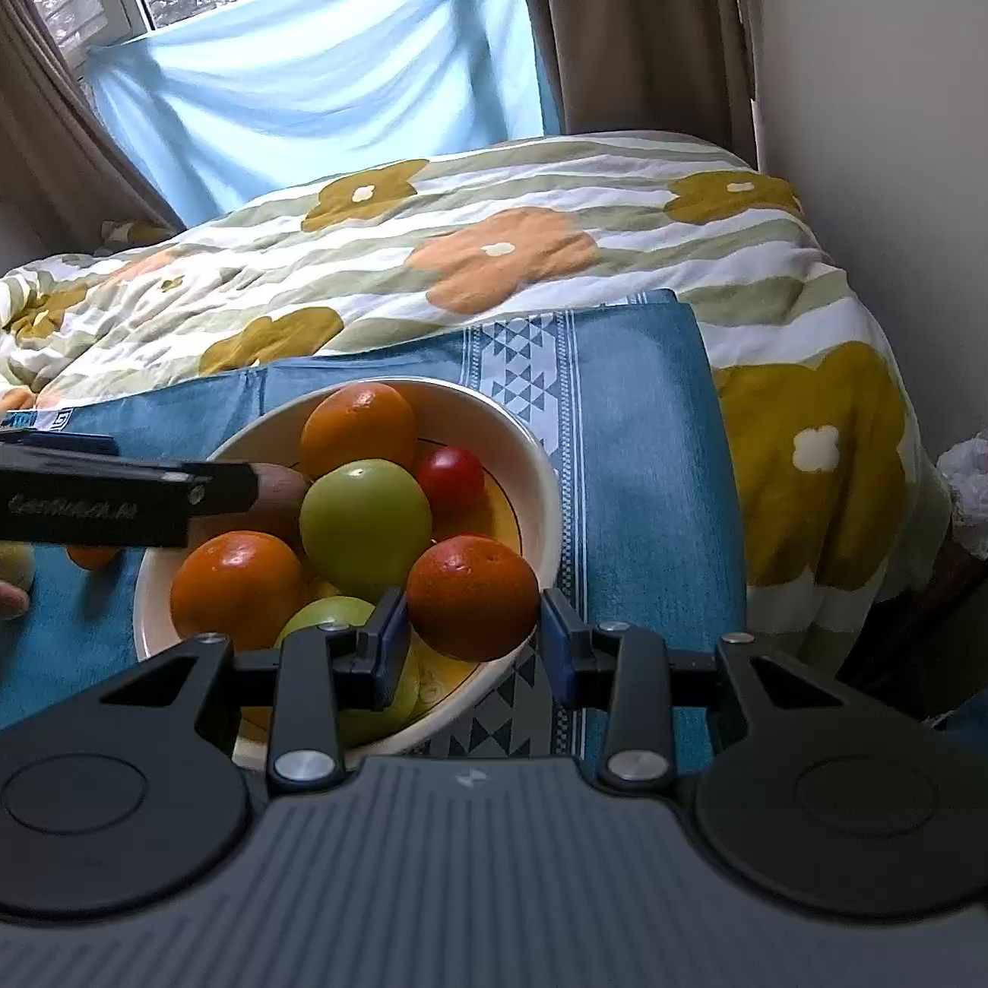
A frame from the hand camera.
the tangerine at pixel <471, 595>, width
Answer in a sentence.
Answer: I'd put it at 0.03 meters.
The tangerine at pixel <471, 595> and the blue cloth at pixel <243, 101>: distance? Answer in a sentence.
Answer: It's about 1.72 meters.
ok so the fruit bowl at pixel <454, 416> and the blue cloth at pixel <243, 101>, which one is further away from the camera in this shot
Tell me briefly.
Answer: The blue cloth.
